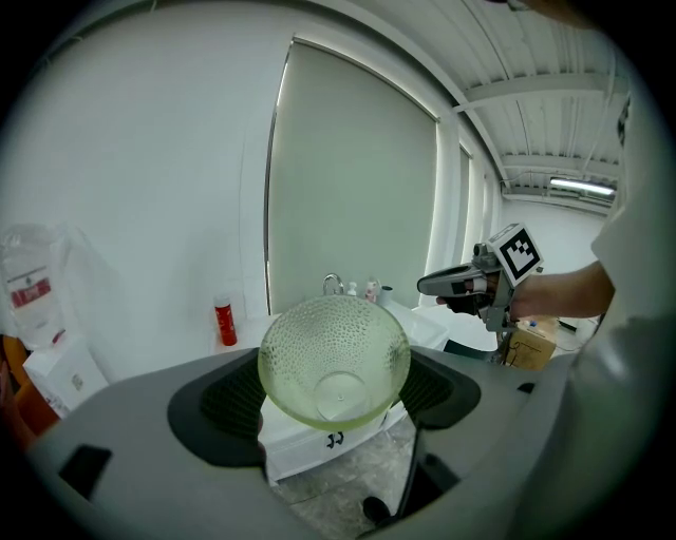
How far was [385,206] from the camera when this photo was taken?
1058 millimetres

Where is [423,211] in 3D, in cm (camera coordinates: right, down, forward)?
(77.3, -53.1, 128.0)

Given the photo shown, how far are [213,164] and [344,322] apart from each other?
28.18 inches

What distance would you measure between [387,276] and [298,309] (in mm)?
1242

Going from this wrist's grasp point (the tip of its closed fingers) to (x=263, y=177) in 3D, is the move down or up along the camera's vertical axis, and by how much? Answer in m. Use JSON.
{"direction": "up", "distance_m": 0.415}

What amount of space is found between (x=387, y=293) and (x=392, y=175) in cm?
84.3

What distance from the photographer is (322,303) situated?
0.280 ft

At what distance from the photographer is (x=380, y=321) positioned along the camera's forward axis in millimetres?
80

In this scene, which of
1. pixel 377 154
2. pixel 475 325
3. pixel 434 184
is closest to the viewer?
pixel 377 154

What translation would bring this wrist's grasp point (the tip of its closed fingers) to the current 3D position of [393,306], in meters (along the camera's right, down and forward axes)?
(0.337, 0.166, 0.817)

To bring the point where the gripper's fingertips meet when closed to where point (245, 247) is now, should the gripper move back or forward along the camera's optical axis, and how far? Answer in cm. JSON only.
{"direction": "forward", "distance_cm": 46.9}

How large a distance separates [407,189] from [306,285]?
1.057 m

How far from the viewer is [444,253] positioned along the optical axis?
4.466 feet

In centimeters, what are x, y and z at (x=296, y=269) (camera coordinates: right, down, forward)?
(-22.6, -0.6, 87.6)

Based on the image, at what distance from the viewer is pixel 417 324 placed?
763mm

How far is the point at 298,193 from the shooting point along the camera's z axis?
77.0 centimetres

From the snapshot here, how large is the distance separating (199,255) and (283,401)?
67.8cm

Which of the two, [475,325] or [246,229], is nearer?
[246,229]

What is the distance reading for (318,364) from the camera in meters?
0.081

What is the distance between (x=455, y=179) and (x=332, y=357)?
187.1 centimetres

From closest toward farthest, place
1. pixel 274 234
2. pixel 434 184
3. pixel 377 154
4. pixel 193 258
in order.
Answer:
pixel 193 258
pixel 274 234
pixel 377 154
pixel 434 184

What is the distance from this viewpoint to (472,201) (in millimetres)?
1742

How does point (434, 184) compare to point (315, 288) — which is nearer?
point (315, 288)

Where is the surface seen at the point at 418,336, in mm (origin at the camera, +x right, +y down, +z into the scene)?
(389, 316, 675)

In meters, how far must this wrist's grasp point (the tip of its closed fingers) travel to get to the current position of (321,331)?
0.037

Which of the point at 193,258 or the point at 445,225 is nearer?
the point at 193,258

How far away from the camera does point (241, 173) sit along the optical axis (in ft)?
1.626
